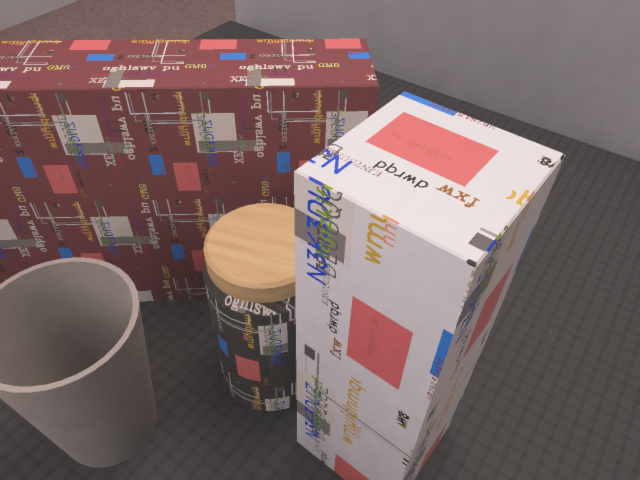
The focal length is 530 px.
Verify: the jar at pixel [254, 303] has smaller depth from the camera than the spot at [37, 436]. yes
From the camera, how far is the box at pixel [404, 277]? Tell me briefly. 17.8 cm.
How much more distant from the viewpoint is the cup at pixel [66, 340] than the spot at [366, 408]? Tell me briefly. My estimate is 7.0 cm.
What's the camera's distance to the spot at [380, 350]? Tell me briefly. It's roughly 21.3 cm from the lens.
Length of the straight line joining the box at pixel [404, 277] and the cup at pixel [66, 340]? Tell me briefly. Approximately 23.3 cm.
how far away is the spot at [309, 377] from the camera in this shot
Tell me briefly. Approximately 26.9 cm.
